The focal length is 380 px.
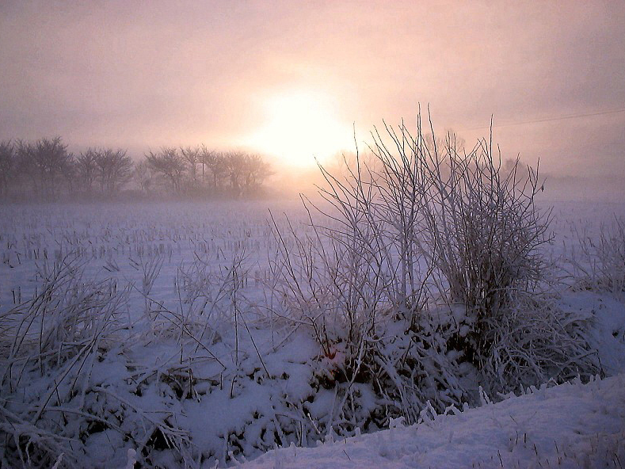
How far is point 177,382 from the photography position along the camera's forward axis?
141 inches

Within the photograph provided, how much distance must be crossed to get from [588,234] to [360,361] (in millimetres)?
13400

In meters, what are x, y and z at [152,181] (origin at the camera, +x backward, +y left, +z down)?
(-47.92, 20.36, -6.70)

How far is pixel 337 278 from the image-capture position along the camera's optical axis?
4.48 meters

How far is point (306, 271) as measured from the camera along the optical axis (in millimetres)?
4257

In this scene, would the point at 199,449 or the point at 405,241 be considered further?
the point at 405,241

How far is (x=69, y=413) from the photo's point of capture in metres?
3.05

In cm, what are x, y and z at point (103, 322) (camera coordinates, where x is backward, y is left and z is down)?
(-360, 200, 84)

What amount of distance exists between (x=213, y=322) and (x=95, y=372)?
4.04ft

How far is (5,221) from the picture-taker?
16.3 metres

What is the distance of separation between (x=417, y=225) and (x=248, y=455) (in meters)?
3.16

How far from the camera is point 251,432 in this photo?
11.2 ft

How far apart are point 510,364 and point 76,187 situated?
4077 centimetres

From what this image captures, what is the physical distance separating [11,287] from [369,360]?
6.62 metres

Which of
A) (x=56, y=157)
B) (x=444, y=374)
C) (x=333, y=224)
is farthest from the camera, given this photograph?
(x=56, y=157)

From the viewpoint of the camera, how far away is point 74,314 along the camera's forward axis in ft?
12.0

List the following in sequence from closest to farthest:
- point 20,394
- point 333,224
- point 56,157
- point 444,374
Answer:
point 20,394 < point 444,374 < point 333,224 < point 56,157

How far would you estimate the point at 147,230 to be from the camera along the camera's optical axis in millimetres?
15574

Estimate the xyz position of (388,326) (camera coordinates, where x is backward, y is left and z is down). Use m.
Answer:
(-4.46, -0.89, 1.08)

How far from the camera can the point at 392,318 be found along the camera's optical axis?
456 centimetres

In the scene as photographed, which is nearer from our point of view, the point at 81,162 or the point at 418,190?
the point at 418,190

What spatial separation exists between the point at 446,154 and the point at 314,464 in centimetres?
381

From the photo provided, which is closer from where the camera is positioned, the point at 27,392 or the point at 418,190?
the point at 27,392
